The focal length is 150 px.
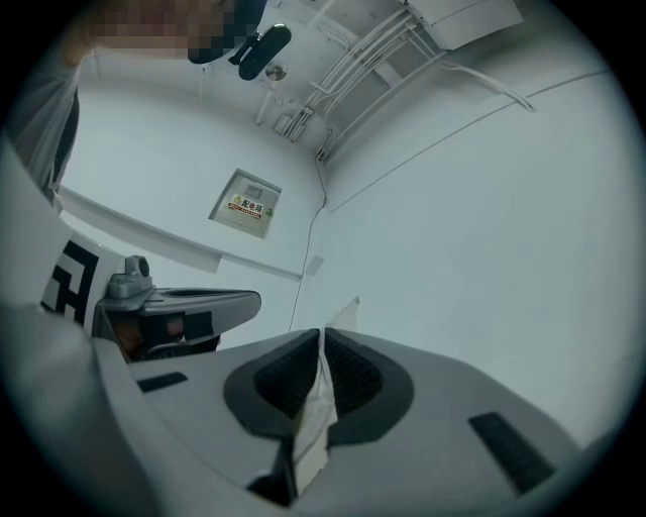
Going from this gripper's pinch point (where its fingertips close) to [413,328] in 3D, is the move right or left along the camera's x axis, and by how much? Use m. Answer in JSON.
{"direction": "right", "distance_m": 0.354}

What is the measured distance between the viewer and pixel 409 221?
67.7cm

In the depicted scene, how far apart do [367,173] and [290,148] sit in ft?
3.191

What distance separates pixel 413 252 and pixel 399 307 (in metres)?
0.245

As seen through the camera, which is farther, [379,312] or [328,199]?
[328,199]

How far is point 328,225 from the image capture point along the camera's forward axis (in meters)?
1.316

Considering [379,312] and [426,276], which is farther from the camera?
[379,312]

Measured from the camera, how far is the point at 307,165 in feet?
5.012

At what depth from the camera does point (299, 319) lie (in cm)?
115.6

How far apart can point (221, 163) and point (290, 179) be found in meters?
0.628

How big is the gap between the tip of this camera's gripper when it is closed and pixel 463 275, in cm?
58.7

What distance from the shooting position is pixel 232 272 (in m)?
0.971

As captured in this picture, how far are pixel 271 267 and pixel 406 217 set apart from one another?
0.938m

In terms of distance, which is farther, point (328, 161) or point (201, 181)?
point (328, 161)

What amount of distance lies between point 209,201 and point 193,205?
0.118 metres

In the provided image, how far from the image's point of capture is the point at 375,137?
1093mm

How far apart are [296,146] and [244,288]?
5.195 ft

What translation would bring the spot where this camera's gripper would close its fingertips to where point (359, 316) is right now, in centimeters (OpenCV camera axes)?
(19.4, 24.8, 64.3)

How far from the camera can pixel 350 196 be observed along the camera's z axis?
1.162 metres

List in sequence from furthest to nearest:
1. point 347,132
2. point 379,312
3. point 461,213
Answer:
point 347,132 → point 379,312 → point 461,213

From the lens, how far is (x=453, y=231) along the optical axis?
0.488m

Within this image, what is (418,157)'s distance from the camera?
708 millimetres

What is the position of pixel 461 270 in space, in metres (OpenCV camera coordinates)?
(0.489, 0.042, 0.432)

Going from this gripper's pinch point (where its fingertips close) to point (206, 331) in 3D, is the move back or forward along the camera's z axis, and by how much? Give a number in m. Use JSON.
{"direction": "back", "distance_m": 0.025}

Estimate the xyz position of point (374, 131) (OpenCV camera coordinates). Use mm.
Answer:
(471, -1157, 1126)

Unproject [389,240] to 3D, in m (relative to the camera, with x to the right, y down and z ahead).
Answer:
(0.338, -0.090, 0.750)

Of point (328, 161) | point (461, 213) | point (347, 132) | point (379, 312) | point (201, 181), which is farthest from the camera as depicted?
point (328, 161)
